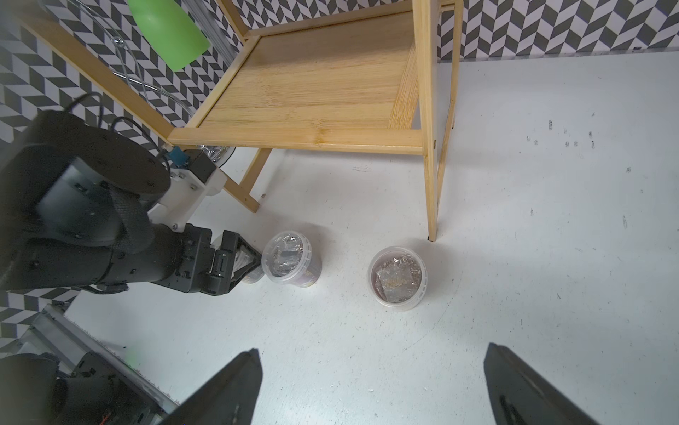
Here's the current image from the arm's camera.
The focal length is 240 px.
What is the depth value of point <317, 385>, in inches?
11.6 in
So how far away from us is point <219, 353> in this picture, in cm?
34.0 cm
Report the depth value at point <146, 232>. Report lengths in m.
0.185 m
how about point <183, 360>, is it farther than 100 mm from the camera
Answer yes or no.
Yes
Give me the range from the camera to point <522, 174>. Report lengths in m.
0.355 m
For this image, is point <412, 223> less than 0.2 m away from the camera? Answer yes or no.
No
